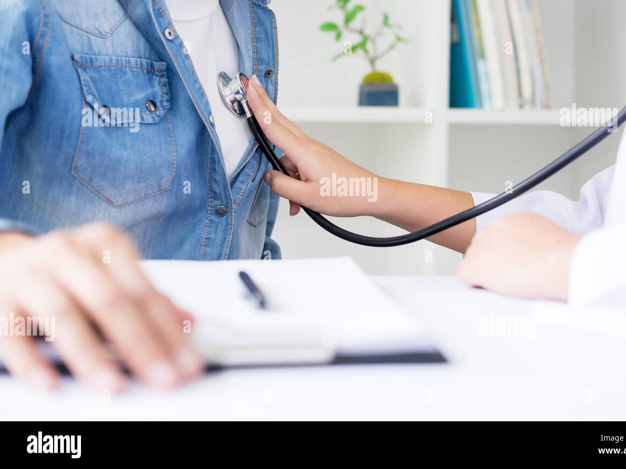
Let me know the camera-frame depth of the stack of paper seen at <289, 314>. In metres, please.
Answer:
0.569 m
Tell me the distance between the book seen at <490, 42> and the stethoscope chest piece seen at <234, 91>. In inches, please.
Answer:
20.1 in
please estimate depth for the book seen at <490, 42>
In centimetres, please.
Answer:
130.2 cm
